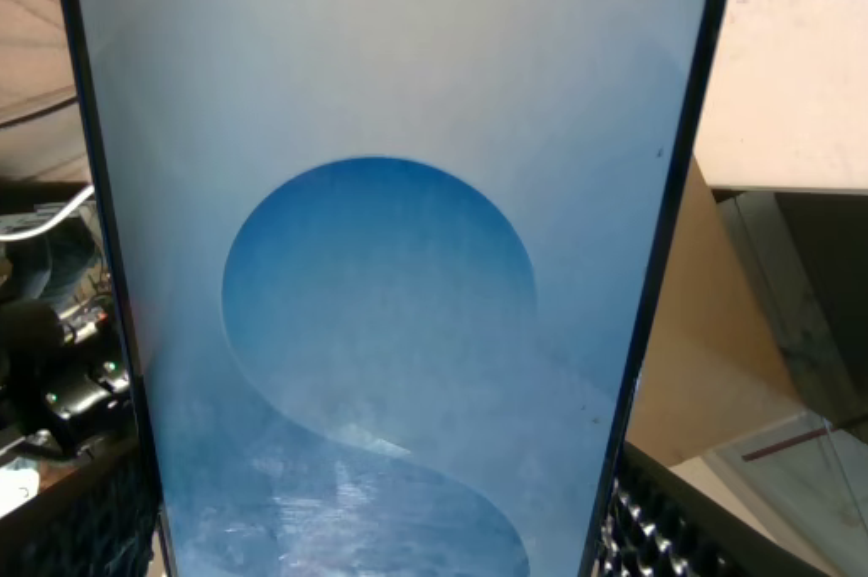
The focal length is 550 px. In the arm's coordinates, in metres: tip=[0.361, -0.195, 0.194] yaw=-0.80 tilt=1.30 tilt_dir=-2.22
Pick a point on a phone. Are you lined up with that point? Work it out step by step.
Phone: pixel (390, 139)
Where the gripper would land if lowered straight down: (376, 467)
Offset right in the picture ≈ 0.027 m
Offset up in the picture ≈ 0.018 m
Picture right, in the arm's axes = (cos(yaw), sin(yaw)) = (cos(-0.80), sin(-0.80)) = (0.697, -0.717)
Picture up, in the arm's axes = (-sin(yaw), cos(yaw)) = (0.717, 0.697)
Move = offset right · picture right + offset up · picture up = 0.027 · (0.697, -0.717) + 0.018 · (0.717, 0.697) = (0.032, -0.007) m
Target = tip + move = (0.361, -0.195) + (0.032, -0.007) = (0.393, -0.202) m
Distance to move = √(0.032² + (-0.007)²) = 0.033 m
Lined up (within 0.02 m)? 0.033 ≥ 0.02, so no
